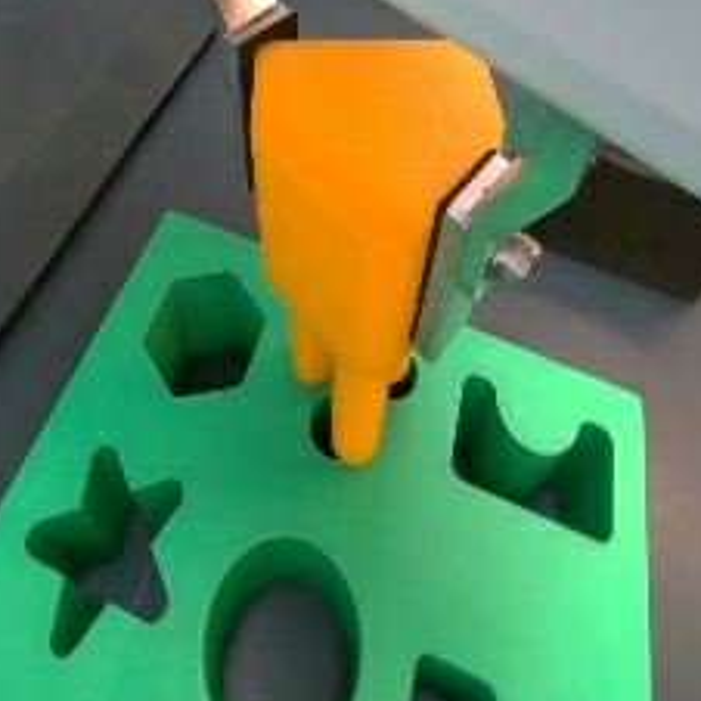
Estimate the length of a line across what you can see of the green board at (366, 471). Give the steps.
Real size ≈ 24.4 cm
Edges: (23, 471), (643, 471)
Size in pixels = 643 − 23 = 620 px
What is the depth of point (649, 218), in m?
0.27
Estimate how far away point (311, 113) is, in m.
0.12
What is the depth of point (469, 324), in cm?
28.2
